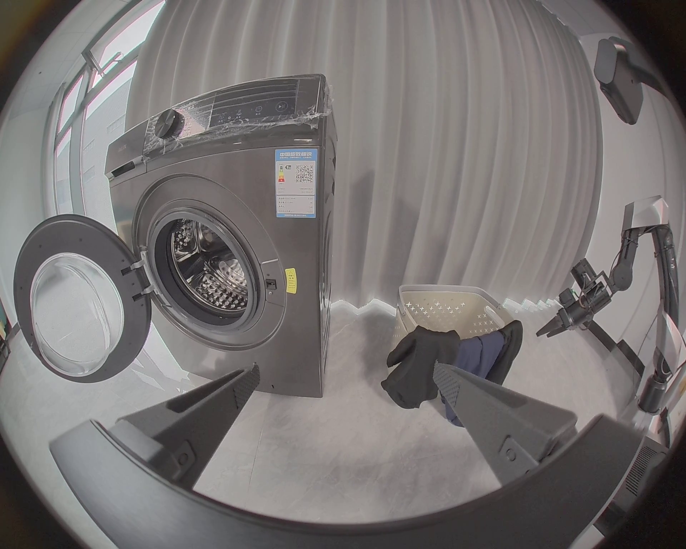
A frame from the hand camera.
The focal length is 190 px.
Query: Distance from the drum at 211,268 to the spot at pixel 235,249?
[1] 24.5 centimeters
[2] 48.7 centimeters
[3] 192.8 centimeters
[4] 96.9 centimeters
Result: [2]
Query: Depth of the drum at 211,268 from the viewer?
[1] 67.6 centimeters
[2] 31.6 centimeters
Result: [1]
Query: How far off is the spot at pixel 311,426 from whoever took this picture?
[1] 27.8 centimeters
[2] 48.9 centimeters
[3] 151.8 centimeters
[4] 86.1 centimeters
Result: [2]
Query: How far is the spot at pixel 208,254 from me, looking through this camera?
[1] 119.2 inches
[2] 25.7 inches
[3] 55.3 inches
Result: [2]
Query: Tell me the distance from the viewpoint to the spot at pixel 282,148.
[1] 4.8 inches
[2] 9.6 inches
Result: [2]
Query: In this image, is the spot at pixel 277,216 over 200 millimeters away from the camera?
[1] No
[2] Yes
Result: [2]
